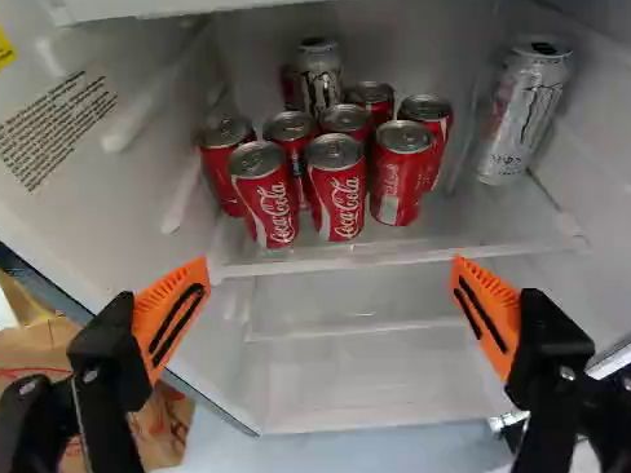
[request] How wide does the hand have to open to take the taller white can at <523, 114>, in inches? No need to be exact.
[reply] 2 inches
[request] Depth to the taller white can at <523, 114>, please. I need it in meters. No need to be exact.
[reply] 0.30 meters
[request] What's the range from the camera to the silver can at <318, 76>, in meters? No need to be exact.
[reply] 0.35 meters
